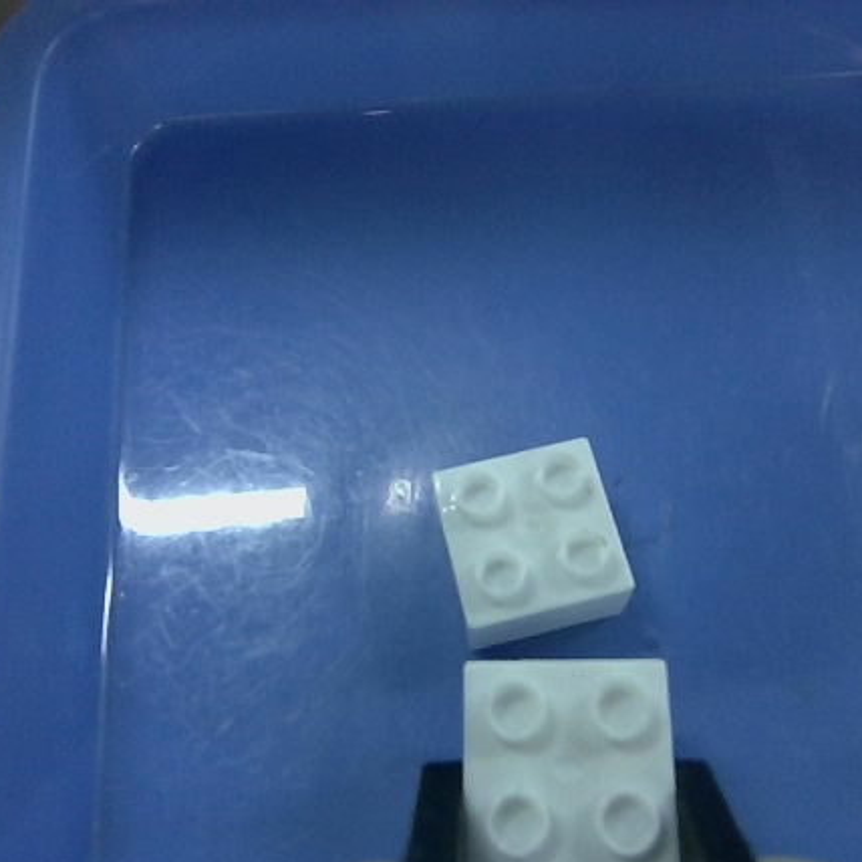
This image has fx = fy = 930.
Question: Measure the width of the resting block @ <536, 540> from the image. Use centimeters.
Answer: 3.2

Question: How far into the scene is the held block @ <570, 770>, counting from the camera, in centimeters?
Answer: 14.6

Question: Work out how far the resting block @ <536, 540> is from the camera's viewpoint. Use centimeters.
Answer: 17.9

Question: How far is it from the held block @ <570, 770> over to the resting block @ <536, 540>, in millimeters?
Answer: 48

